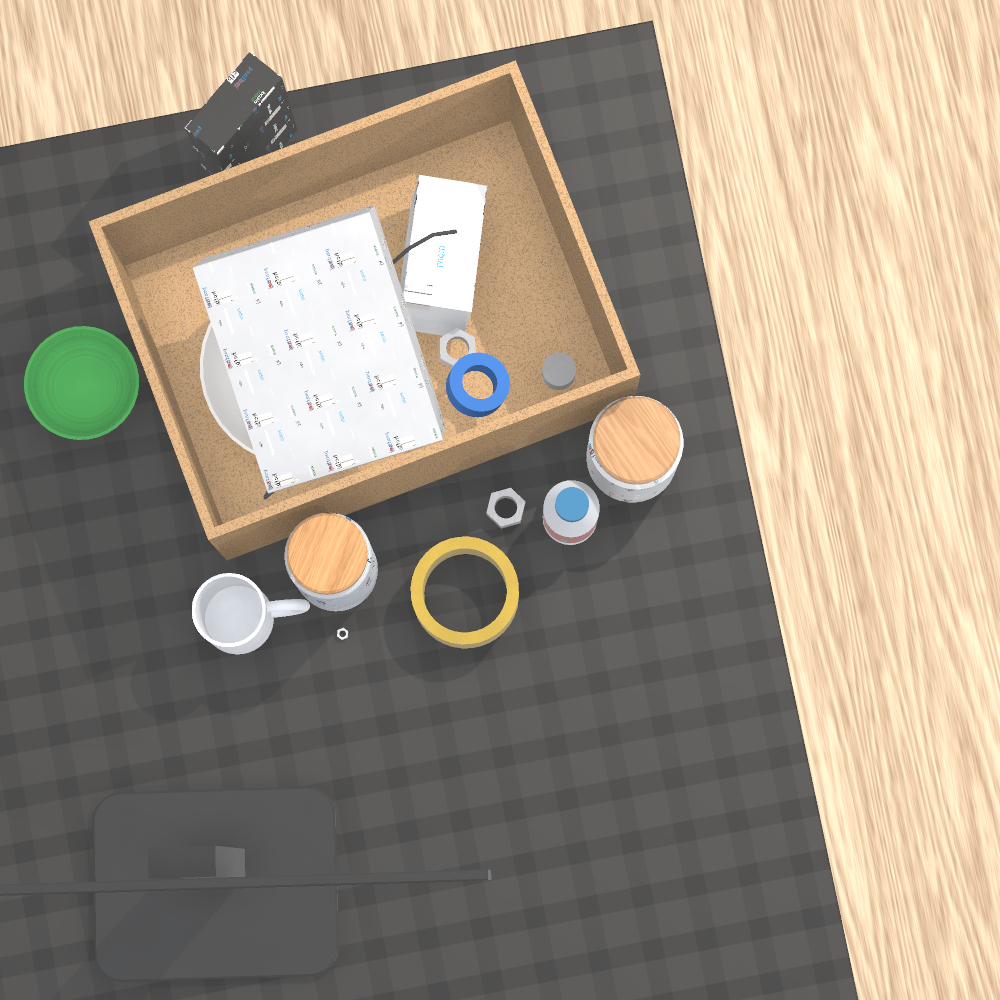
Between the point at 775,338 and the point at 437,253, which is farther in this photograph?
the point at 775,338

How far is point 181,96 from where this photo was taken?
12.314 feet

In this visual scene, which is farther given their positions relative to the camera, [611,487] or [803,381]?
[803,381]

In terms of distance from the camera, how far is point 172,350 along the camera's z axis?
2.797 m

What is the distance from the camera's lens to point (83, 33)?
3764 mm

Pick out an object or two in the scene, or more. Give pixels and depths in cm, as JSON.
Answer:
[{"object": "box", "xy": [242, 118], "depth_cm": 263.5}]

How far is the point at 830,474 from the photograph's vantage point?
3690 mm

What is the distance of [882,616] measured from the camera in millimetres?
3668

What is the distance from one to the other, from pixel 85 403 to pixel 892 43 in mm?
1386

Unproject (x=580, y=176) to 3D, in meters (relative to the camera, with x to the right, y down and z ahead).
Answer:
(0.075, -0.301, 2.818)

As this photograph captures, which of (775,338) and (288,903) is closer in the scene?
(288,903)

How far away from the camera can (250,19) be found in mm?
3765

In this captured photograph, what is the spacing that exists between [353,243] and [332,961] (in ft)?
2.130

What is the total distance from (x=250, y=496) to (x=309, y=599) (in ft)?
0.417

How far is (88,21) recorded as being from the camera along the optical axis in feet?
12.355

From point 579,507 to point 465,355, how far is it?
0.175 meters

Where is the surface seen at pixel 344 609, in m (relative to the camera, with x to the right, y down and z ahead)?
(-0.142, 0.100, 2.756)

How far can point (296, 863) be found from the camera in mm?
2731
